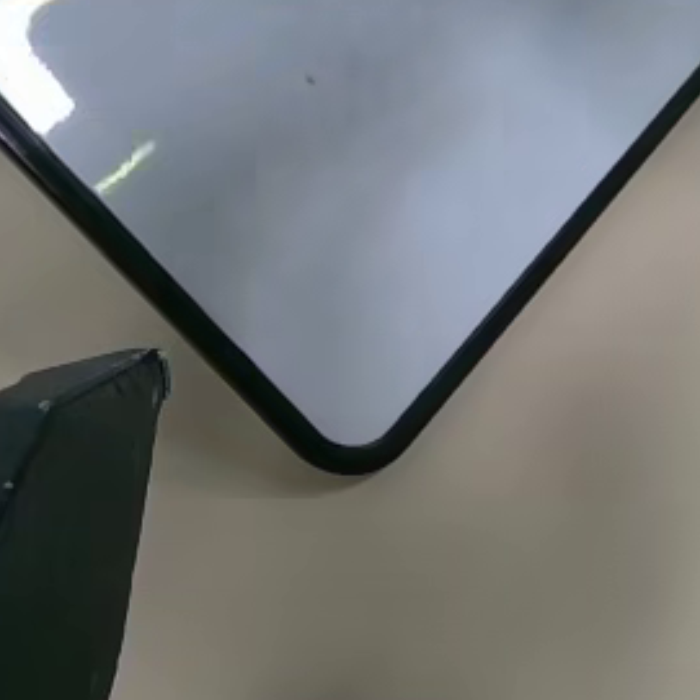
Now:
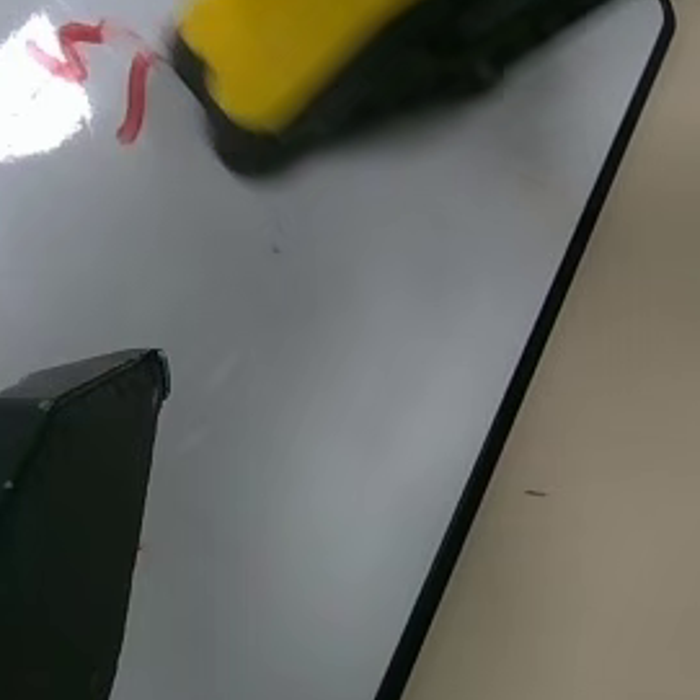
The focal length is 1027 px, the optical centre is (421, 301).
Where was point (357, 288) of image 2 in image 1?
out of view
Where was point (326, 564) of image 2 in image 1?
[509, 150]
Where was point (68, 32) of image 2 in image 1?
out of view
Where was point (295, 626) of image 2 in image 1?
[471, 190]
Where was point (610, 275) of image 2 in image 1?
out of view
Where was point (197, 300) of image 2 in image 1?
out of view
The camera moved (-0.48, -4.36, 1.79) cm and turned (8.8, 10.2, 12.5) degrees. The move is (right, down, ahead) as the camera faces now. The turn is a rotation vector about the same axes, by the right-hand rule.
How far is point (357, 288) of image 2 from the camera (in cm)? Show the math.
Match in image 1: out of view, so can't triangulate
Depth ≈ 20.0 cm
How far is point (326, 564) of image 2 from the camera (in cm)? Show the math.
Match in image 1: (509, 150)
Lens distortion: small
Corrected for the turn = (509, 150) rotated by (-8.8, -10.2, -12.5) degrees = (309, 312)
Shift in y = 312 - 564 = -252 px
Pixels from centre = 312 - 301 = 11 px
Depth = (focal length × move down - pixels from centre × move ahead) / shift = (1027 × (-4.36) - 11 × 1.79) / (-252) = (-4477.72 - 19.69) / (-252) = -4497.41 / (-252) = 17.8 cm
